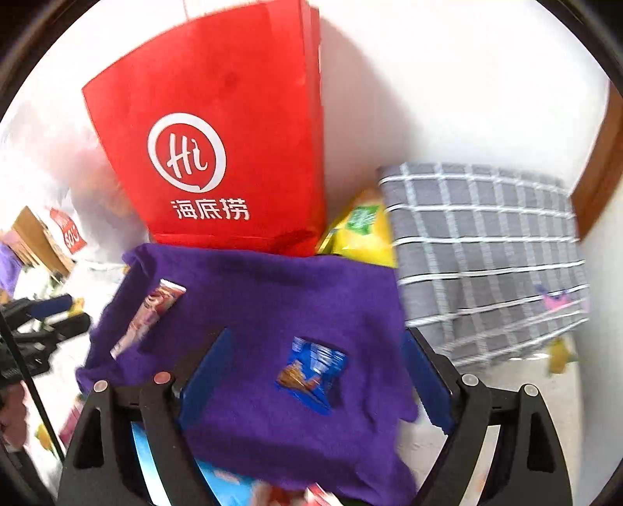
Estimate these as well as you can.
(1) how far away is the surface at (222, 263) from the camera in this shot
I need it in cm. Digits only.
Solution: 26.2
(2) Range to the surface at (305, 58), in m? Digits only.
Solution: 0.112
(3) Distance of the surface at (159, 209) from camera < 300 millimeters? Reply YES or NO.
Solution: YES
